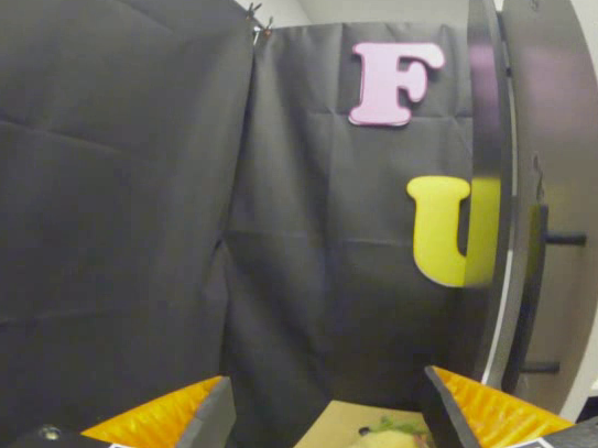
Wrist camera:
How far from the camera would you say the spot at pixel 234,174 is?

Maybe 114.3 cm.

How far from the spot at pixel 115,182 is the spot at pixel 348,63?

Straight line: 87.8 cm.

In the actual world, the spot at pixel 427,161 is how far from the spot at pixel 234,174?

Somewhere around 62.3 cm.

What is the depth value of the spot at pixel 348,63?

109.4 cm, roughly.

